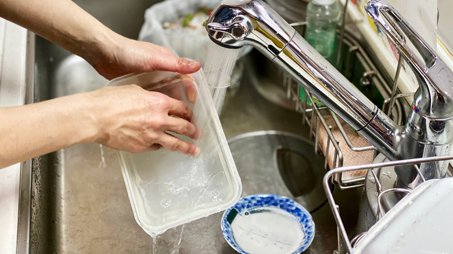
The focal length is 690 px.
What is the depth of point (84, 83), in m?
1.22
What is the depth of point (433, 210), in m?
0.67
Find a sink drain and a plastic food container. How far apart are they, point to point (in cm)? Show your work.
Sink drain: pixel (279, 167), depth ≈ 107.5 cm
Plastic food container: pixel (178, 173), depth ≈ 88.0 cm
Difference in the image plane ≈ 14.5 cm
Depth difference = 107.5 − 88.0 = 19.5 cm
Distance = √(difference in the image plane² + depth difference²) = √(14.5² + 19.5²) = 24.3 cm
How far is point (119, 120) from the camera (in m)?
0.80
